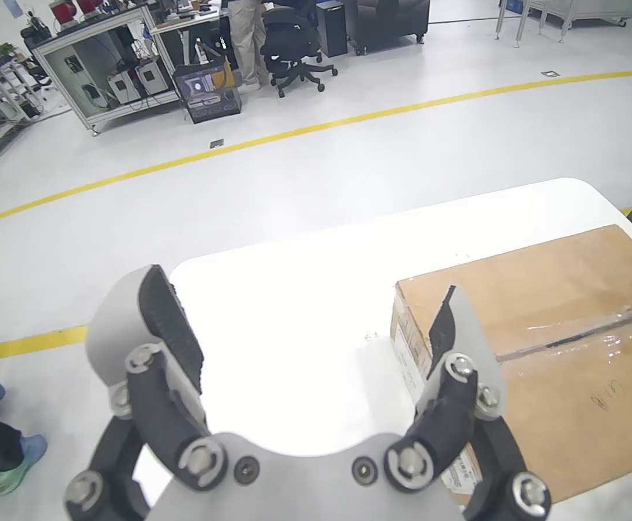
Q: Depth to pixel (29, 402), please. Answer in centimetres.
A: 104.7
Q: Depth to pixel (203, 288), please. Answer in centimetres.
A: 55.1
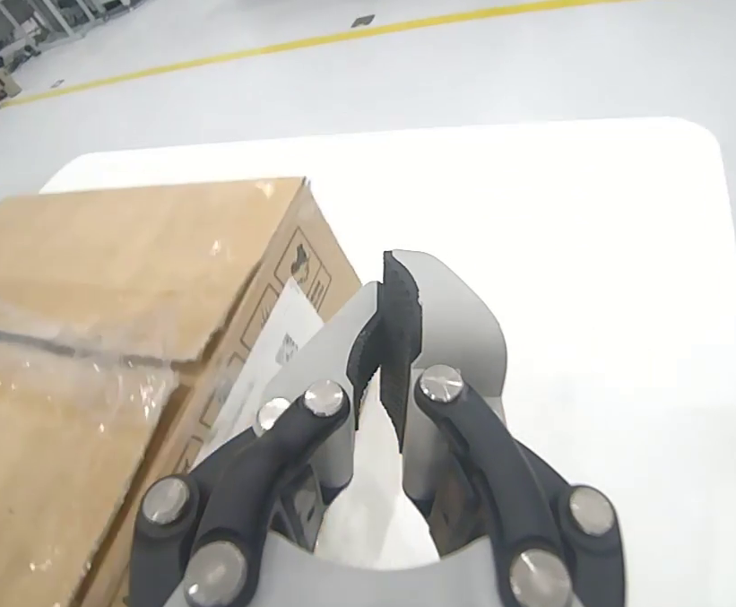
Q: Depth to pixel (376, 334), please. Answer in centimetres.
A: 11.4
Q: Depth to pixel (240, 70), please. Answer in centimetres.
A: 232.3
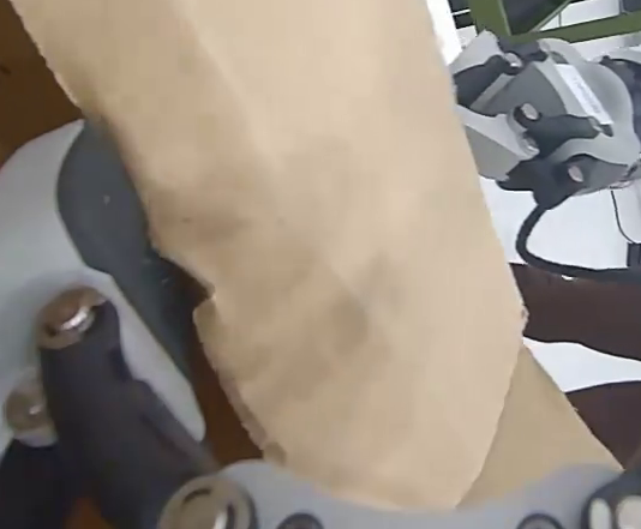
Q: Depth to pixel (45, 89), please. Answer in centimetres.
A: 25.5
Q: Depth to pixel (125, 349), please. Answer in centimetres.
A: 8.6
